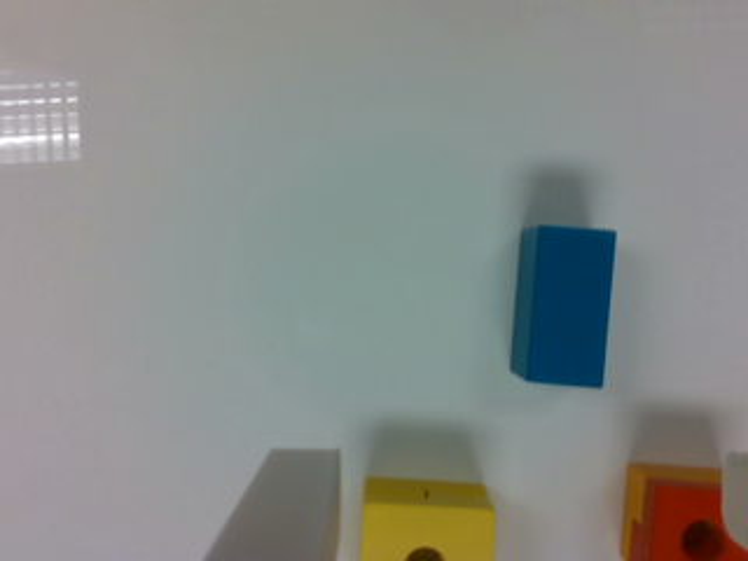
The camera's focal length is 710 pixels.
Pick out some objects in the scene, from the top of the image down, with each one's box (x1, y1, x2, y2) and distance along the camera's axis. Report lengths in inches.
1. blue rectangular block: [512, 224, 617, 388], 10.8 in
2. orange block with hole: [622, 463, 748, 561], 10.8 in
3. yellow block with hole: [360, 477, 496, 561], 10.7 in

